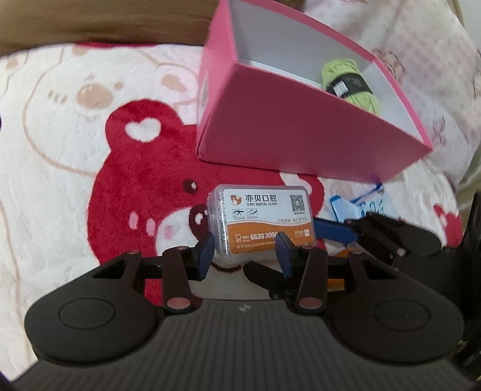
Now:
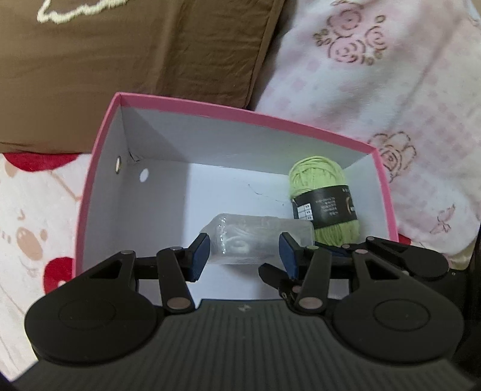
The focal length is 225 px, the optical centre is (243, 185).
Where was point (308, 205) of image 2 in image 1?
[342, 83]
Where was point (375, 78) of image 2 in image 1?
[367, 13]
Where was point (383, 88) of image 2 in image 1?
[373, 19]
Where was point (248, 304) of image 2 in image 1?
on the gripper
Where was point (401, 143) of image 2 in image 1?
[392, 60]
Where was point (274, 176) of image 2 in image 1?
[309, 80]
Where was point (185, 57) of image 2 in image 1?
out of view
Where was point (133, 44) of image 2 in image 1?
out of view
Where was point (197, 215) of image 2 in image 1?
hidden
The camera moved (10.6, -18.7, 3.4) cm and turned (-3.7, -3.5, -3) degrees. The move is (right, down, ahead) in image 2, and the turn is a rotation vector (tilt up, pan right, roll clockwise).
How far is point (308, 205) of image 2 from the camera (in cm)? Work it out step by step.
Match in image 1: (342, 83)
Lens distortion: too large to triangulate
Depth ≈ 23.7 cm
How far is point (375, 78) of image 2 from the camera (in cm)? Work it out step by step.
Match in image 1: (367, 13)
Lens distortion: too large to triangulate
Depth ≈ 18.3 cm
